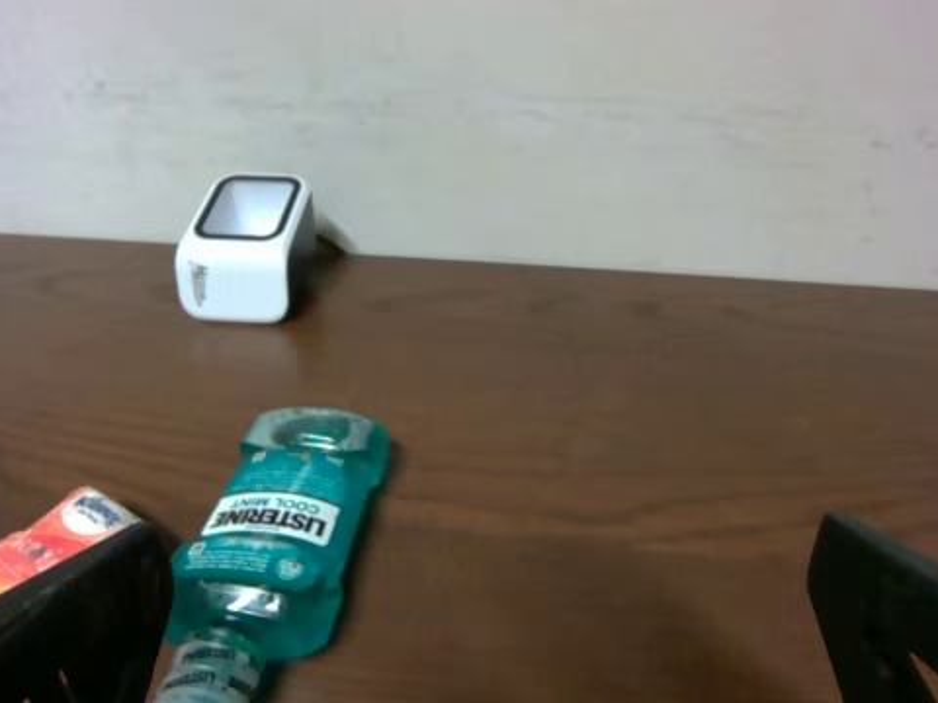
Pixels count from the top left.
What distance along the pointing axis separates the jaws from the small white barcode scanner at (x=247, y=243)? Roughly is fine. Answer in a sentence.
Answer: The axial distance from the jaws to the small white barcode scanner at (x=247, y=243) is 0.39 m.
How far must the end effector move forward until its tips are level with the snack bag at (x=86, y=518)? Roughly is fine. Answer in a sentence.
Answer: For the fingertips to be even with the snack bag at (x=86, y=518), the arm must advance 0.15 m.
what sideways move puts the gripper in line with the snack bag at (x=86, y=518)? Roughly is fine. Answer in a sentence.
Answer: The horizontal offset in the image from the tool tip to the snack bag at (x=86, y=518) is 0.18 m to the left.
